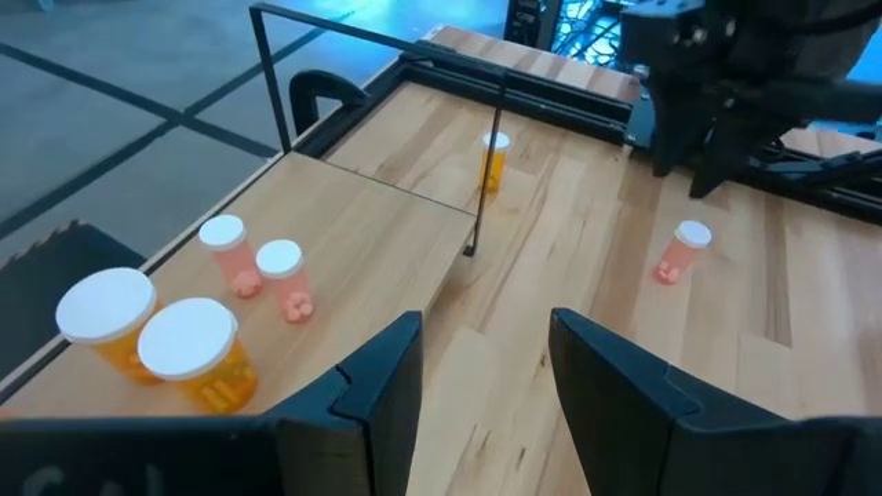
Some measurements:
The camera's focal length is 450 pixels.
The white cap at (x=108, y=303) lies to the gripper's left.
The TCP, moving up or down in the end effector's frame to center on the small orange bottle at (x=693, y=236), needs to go 59 mm down.
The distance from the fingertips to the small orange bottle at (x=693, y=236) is 331 mm.
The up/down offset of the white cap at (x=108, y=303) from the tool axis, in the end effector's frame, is 51 mm down.
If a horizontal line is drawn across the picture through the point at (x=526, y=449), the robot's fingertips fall above it.
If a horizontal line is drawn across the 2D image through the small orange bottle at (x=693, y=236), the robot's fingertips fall below it.
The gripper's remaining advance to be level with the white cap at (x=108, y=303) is 115 mm.
